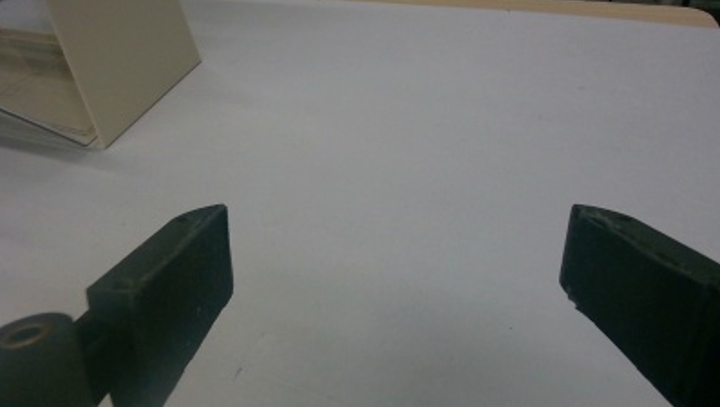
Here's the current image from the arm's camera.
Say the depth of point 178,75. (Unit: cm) About 33.2 cm
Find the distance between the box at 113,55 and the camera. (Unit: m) About 0.272 m
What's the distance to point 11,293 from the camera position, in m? About 0.204 m
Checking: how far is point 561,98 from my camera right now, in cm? About 28.7 cm
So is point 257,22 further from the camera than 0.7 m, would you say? No
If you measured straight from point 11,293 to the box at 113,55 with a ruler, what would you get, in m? About 0.166 m
